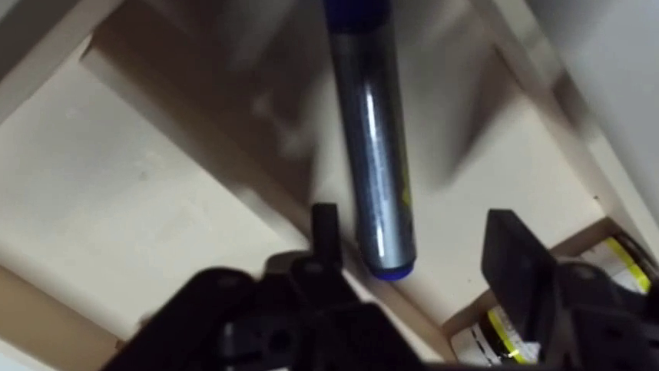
1. Determine the distance from the blue marker located at column 376, row 129 to the spot at column 137, row 13. Measure in inches. Reply in plain English.
In the real scene, the blue marker located at column 376, row 129 and the spot at column 137, row 13 are separated by 2.9 in, point to point.
2. Determine the distance from the spot at column 53, row 206 to the spot at column 41, row 366. Measure in inches. Reply in plain English.
In the real scene, the spot at column 53, row 206 and the spot at column 41, row 366 are separated by 2.0 in, point to point.
3. Determine the distance from the spot at column 357, row 228 to the spot at column 390, row 252. Measure in inches. Reply in plain English.
In the real scene, the spot at column 357, row 228 and the spot at column 390, row 252 are separated by 0.5 in, point to point.
4. Determine the distance from the spot at column 638, row 266 to the spot at column 285, row 309. Measure in inches. Reply in plain English.
In the real scene, the spot at column 638, row 266 and the spot at column 285, row 309 are separated by 5.9 in, point to point.
5. How far does the blue marker located at column 376, row 129 lie from the point of view of this shot? Measure in inches. Reply in plain English.
From the lens, the blue marker located at column 376, row 129 is about 6.4 in away.
6. Which one is farther, camera-wise: the spot at column 638, row 266 or the spot at column 285, row 309? Reply in plain English.
Between the spot at column 638, row 266 and the spot at column 285, row 309, the more distant from the lens is the spot at column 638, row 266.
7. What depth does the camera see the spot at column 53, row 206 at? Measure in inches. Reply in plain English.
The distance between the camera and the spot at column 53, row 206 comes out to 6.8 in.
